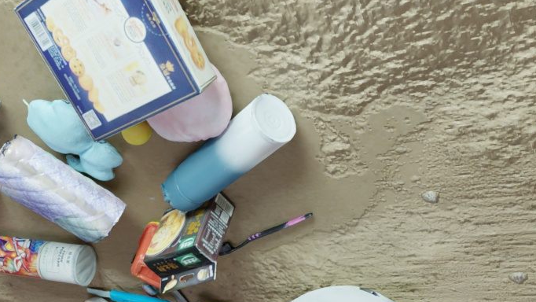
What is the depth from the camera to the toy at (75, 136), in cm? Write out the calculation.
Edge pixels: (23, 99), (106, 181)
Physical size across the line of sight ~ 15.9 cm
Size in the image = sqrt((106 - 23)**2 + (181 - 99)**2) = 117 px
Focal length ~ 720 px
Depth = focal length * physical size / size in the image = 720 * 15.9 / 117 = 97.8 cm
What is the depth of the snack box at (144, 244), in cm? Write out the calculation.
Edge pixels: (149, 222), (169, 290)
Physical size across the line of sight ~ 11.1 cm
Size in the image = sqrt((169 - 149)**2 + (290 - 222)**2) = 71 px
Depth = focal length * physical size / size in the image = 720 * 11.1 / 71 = 112.6 cm
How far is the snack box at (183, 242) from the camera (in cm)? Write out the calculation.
Edge pixels: (221, 193), (161, 292)
Physical size across the line of sight ~ 16.4 cm
Size in the image = sqrt((221 - 161)**2 + (292 - 193)**2) = 116 px
Depth = focal length * physical size / size in the image = 720 * 16.4 / 116 = 101.8 cm
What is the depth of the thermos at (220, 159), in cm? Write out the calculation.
Edge pixels: (172, 207), (288, 107)
Physical size across the line of sight ~ 19.4 cm
Size in the image = sqrt((288 - 172)**2 + (207 - 107)**2) = 153 px
Depth = focal length * physical size / size in the image = 720 * 19.4 / 153 = 91.3 cm
